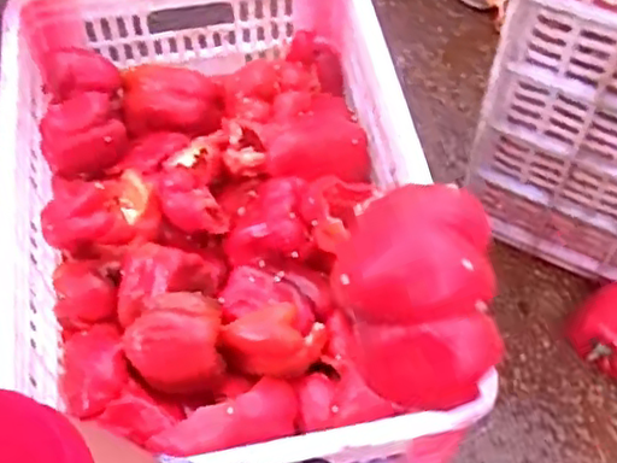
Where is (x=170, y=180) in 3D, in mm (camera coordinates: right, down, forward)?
(-124, -46, 693)

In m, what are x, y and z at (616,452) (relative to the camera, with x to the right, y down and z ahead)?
(0.331, 0.238, 0.822)

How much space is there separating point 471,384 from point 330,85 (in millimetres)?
611

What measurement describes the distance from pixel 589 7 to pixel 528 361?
40.9 cm

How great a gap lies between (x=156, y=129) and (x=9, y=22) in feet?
0.573

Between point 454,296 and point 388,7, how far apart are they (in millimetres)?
954

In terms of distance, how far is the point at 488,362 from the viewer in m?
0.327

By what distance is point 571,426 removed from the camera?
83.7 cm

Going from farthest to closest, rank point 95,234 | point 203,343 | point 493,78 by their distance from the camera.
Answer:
point 493,78, point 95,234, point 203,343

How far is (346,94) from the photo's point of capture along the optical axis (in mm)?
912

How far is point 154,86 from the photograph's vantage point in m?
0.804

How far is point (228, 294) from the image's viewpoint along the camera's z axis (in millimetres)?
674

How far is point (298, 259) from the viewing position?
2.272 feet

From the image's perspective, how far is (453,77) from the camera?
1.186m

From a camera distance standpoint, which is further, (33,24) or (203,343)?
(33,24)

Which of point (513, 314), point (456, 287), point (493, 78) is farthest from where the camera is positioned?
point (513, 314)

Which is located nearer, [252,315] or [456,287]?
[456,287]

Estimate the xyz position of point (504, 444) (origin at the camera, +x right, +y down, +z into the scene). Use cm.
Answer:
(20.9, 22.7, 81.8)

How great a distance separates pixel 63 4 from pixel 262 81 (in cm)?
21.9

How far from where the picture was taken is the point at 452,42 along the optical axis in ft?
3.902

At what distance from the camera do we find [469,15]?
1179 millimetres

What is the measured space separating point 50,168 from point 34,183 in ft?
0.080

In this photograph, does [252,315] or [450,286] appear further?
[252,315]
